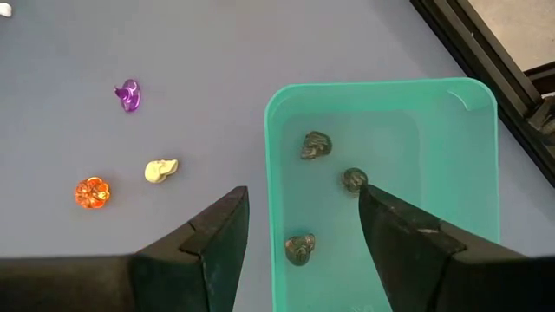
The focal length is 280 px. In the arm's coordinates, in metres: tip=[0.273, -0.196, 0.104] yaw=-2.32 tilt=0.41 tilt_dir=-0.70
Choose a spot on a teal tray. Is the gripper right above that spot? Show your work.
Teal tray: at (411, 129)
Spot straight below the gripper: (292, 186)
Offset right in the image ≈ 0.091 m
Offset up in the image ≈ 0.043 m
Image right, in the arm's axes = (cos(yaw), sin(yaw)) = (cos(-2.32), sin(-2.32)) = (-0.681, -0.732)
Image up, in the arm's axes = (-sin(yaw), cos(yaw)) = (0.732, -0.681)
Move = offset right × image right + offset up × image up = 0.091 × (-0.681, -0.732) + 0.043 × (0.732, -0.681) = (-0.030, -0.096) m
Target = tip + move = (0.273, -0.196) + (-0.030, -0.096) = (0.243, -0.292) m
Distance to move = √((-0.030)² + (-0.096)²) = 0.101 m
Lined up (within 0.02 m)? 0.101 ≥ 0.02, so no
